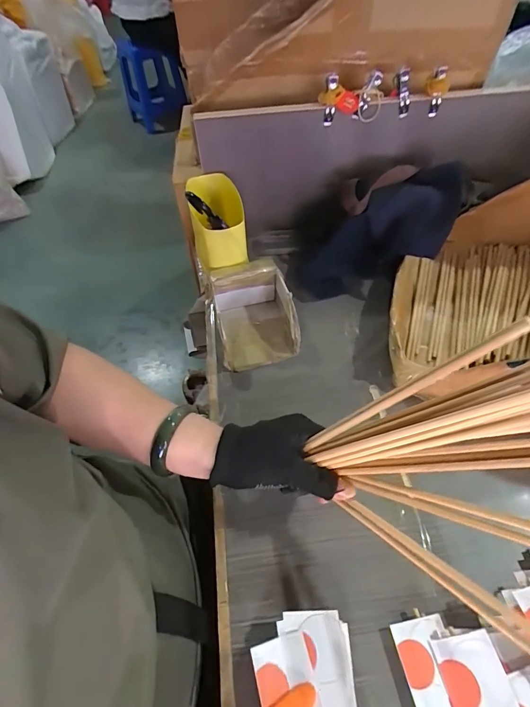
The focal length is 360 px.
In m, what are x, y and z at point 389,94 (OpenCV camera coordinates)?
(0.181, -0.376, 0.524)

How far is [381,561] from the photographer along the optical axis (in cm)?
34.4

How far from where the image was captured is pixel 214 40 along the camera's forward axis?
80.2cm

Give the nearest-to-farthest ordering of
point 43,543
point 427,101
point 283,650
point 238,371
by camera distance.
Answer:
1. point 43,543
2. point 283,650
3. point 238,371
4. point 427,101

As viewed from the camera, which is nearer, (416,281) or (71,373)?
(71,373)

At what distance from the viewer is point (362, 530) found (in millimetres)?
362

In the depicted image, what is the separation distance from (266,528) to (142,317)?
1.23m

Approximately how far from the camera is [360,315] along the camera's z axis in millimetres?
541

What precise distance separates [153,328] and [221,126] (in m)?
0.98

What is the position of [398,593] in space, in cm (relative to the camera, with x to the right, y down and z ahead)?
(12.1, 21.7, 32.8)

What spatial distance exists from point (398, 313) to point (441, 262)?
0.520ft

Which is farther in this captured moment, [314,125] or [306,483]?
[314,125]

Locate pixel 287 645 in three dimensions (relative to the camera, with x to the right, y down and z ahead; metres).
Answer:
(0.018, 0.229, 0.284)

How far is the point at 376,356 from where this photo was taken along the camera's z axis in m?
0.47

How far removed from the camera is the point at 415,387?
0.912 ft

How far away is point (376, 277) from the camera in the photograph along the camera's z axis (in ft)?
1.89

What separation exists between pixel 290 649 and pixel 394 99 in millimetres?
672

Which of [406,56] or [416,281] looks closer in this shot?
[416,281]

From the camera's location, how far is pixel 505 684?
268 mm

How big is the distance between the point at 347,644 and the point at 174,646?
137 mm

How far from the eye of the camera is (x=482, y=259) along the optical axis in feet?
1.87

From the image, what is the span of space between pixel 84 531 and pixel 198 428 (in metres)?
0.12

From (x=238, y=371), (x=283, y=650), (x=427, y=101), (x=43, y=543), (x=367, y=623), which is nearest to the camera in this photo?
(x=43, y=543)
